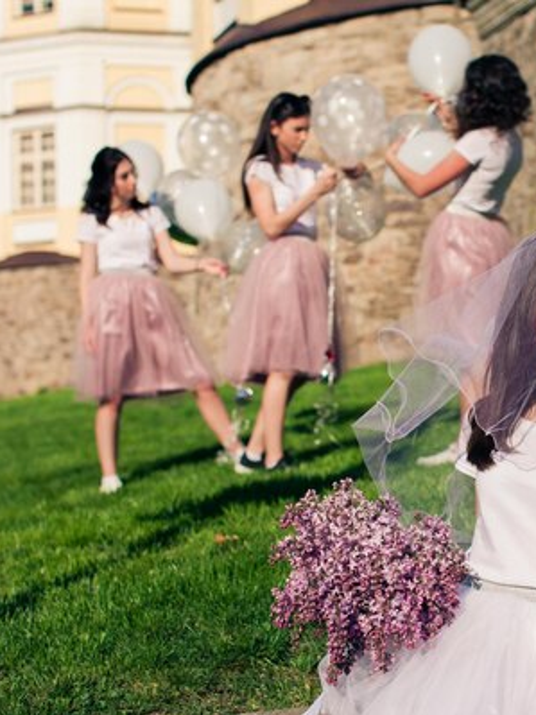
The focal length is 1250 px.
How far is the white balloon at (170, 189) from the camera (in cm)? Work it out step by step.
Endpoints: (190, 171), (169, 221)
Real size: about 36.0 cm
Size in pixels = sqrt((190 - 169)^2 + (221 - 171)^2) = 54 px
Depth = focal length * real size / size in pixels = 1250 * 36.0 / 54 = 833.3 cm
